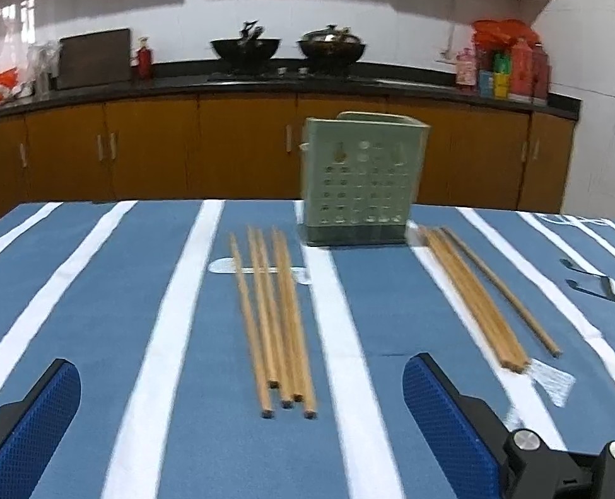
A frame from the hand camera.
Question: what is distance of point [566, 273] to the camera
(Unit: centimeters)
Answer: 42.8 cm

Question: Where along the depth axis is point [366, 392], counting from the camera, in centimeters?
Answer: 25.2 cm

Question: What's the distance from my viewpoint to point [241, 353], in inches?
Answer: 10.9 in

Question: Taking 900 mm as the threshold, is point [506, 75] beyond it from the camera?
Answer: yes

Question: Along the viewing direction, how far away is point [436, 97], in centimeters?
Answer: 154.3 cm

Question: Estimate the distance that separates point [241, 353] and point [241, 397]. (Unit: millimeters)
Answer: 43 mm

